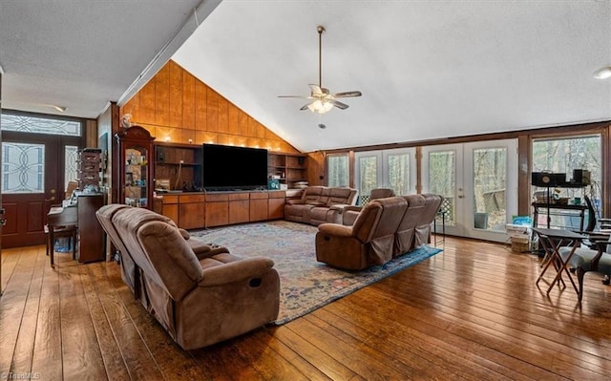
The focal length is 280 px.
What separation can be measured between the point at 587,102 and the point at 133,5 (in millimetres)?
5966

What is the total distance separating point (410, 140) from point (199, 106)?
5.43 m

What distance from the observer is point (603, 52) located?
3.46m

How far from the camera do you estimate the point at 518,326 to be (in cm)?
240

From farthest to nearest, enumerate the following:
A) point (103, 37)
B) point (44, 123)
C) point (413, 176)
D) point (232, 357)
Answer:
point (413, 176), point (44, 123), point (103, 37), point (232, 357)

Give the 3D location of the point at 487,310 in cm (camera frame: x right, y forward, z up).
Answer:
(173, 269, -115)

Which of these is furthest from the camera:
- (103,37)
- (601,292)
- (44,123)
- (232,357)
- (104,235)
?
(44,123)

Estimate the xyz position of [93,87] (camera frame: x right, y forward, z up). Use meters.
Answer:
(-2.85, 3.79, 1.39)

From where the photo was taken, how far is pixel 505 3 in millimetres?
3213

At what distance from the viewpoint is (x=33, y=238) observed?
516cm

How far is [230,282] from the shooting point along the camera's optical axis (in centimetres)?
208

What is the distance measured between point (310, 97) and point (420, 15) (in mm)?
1777

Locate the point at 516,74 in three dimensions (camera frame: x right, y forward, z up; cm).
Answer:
(307, 411, 170)

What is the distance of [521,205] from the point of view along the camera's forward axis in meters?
5.39

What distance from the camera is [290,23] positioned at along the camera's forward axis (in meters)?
4.56

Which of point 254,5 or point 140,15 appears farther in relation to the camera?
point 254,5

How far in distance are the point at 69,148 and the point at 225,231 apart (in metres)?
3.43

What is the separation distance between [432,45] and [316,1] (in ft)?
5.83

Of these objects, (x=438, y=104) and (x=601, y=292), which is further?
(x=438, y=104)

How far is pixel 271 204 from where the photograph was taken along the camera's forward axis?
808cm

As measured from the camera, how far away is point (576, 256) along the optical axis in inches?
119

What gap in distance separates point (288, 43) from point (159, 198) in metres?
3.89

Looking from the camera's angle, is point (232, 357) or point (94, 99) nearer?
point (232, 357)
